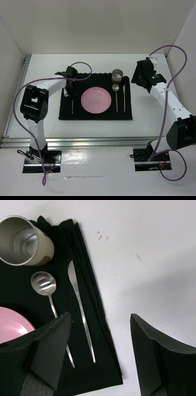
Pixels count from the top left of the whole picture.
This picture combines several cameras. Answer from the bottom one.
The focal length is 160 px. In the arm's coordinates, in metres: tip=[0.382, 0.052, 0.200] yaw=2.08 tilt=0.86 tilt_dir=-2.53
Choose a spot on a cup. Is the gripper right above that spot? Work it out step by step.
Cup: at (21, 241)
Spot straight below the gripper: (114, 304)
Gap right in the image ≈ -0.180 m
Gap up in the image ≈ 0.125 m
Image right, in the arm's axes = (cos(yaw), sin(yaw)) = (cos(2.08), sin(2.08)) = (-0.487, 0.873)
Image up, in the arm's axes = (-sin(yaw), cos(yaw)) = (-0.873, -0.487)
Move = gap right * image right + gap up * image up = -0.180 * (-0.487, 0.873) + 0.125 * (-0.873, -0.487) = (-0.021, -0.218) m
Goal = tip + move = (0.382, 0.052) + (-0.021, -0.218) = (0.361, -0.166) m
Length of the move = sqrt((-0.021)^2 + (-0.218)^2) = 0.219 m
Lined up (within 0.02 m)? 0.219 >= 0.02, so no
